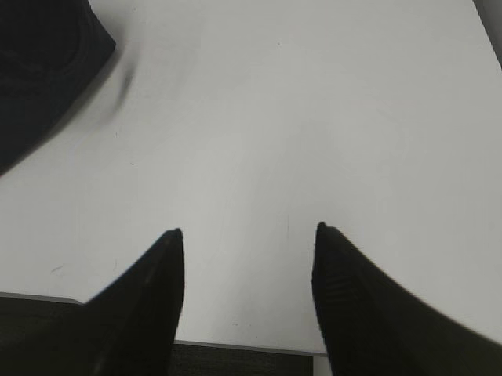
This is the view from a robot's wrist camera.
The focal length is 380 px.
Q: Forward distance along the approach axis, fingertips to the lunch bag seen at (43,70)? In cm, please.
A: approx. 27.7 cm
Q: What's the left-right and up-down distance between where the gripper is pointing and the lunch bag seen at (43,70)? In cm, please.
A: 18.7 cm to the left, 1.0 cm up
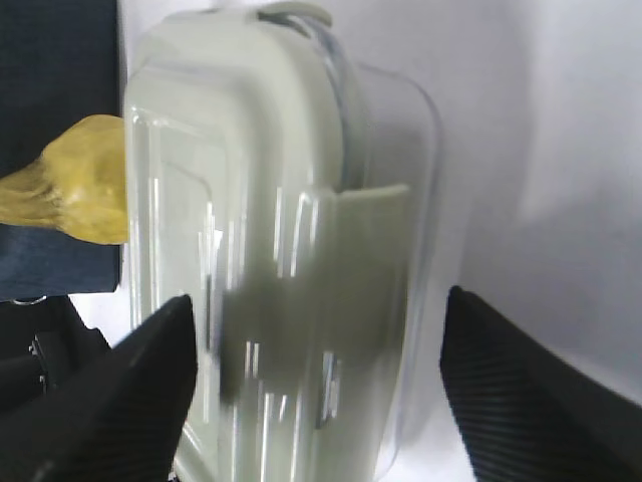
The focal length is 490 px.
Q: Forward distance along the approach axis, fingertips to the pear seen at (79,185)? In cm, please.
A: approx. 14.0 cm
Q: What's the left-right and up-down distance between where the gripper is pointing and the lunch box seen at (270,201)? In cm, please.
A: 0.9 cm to the left, 3.8 cm up
